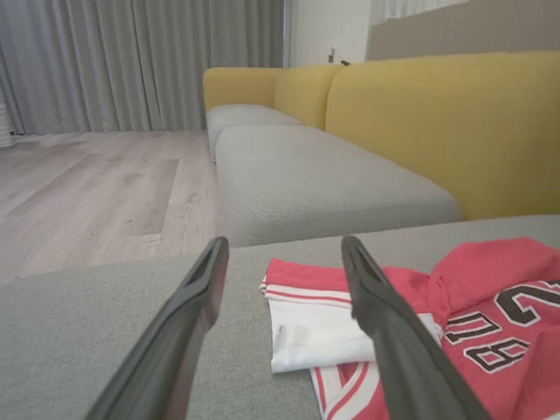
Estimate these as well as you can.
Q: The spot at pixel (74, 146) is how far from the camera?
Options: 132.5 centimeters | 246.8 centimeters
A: 246.8 centimeters
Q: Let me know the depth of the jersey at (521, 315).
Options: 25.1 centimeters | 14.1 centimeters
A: 25.1 centimeters
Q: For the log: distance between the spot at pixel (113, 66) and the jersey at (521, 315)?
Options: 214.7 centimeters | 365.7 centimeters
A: 365.7 centimeters
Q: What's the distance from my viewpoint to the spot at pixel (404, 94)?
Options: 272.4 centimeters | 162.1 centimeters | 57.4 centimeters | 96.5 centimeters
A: 96.5 centimeters
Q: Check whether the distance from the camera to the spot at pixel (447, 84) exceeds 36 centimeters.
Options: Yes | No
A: Yes
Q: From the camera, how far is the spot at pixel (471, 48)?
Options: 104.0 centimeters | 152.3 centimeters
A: 104.0 centimeters
